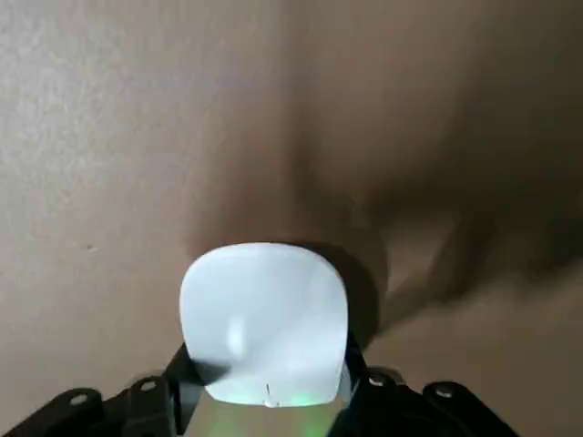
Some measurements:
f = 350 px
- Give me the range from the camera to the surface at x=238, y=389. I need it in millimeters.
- 138 millimeters
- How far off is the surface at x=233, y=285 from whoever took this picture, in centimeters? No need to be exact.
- 11 centimeters
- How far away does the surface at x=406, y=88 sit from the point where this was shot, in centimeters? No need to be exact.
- 8 centimeters
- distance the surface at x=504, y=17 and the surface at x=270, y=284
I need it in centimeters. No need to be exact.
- 9 centimeters
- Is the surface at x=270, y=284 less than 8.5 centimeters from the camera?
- no
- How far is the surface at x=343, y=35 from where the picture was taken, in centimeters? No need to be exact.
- 7 centimeters
